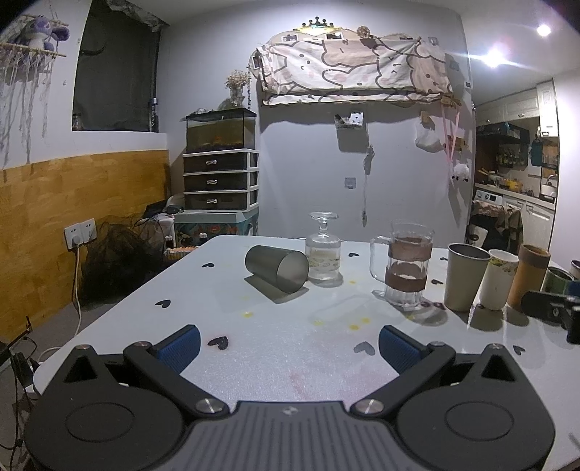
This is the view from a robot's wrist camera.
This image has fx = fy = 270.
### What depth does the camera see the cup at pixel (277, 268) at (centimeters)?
44.1 centimeters.

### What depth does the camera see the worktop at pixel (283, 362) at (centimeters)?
30.8 centimeters.

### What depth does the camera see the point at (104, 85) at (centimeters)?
83.8 centimeters.

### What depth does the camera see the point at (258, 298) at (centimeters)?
45.4 centimeters.

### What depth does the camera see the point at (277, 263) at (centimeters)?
44.5 centimeters.

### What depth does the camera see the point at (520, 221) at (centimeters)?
116.0 centimeters.

